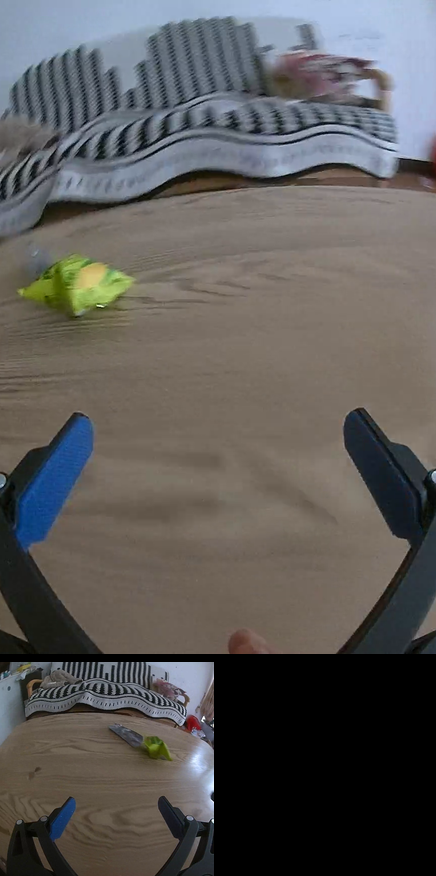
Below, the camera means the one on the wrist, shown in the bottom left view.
<question>When you look at this picture and think about how far things are from the camera, which would you say is nearer, the surface at 96,790 or the surface at 153,686? Answer in a sentence.</question>
<answer>Of the surface at 96,790 and the surface at 153,686, the shallower in depth is the surface at 96,790.</answer>
<question>Which of these two is further from the camera: the surface at 186,752, the round wooden table at pixel 85,767? Answer in a sentence.</question>
<answer>Between the round wooden table at pixel 85,767 and the surface at 186,752, the one that lies farther from the camera is the surface at 186,752.</answer>
<question>Can you measure the round wooden table at pixel 85,767 to the surface at 153,686? Roughly is fine. Answer in a sentence.</question>
<answer>The distance from the round wooden table at pixel 85,767 to the surface at 153,686 is 1399 mm.</answer>
<question>Kindly provide the distance between the surface at 89,733 and the surface at 186,752. Roughly is fine. Answer in a sentence.</question>
<answer>Taking depth into account, the surface at 89,733 and the surface at 186,752 are 350 mm apart.</answer>
<question>Distance from the surface at 81,719 to the surface at 123,819? Roughly is fine. Answer in a sentence.</question>
<answer>In the real scene, the surface at 123,819 and the surface at 81,719 are separated by 341 mm, point to point.</answer>
<question>What's the as-the-crow-flies distance from the surface at 96,790 to the surface at 144,765? Roughly is fine. Answer in a sentence.</question>
<answer>Going straight from the surface at 96,790 to the surface at 144,765 covers 129 mm.</answer>
<question>the surface at 123,819 further from lens than the surface at 144,765
Return a boolean.</question>
<answer>false</answer>
<question>The surface at 81,719: more than 600 mm from the lens or not? Return a boolean.</question>
<answer>false</answer>
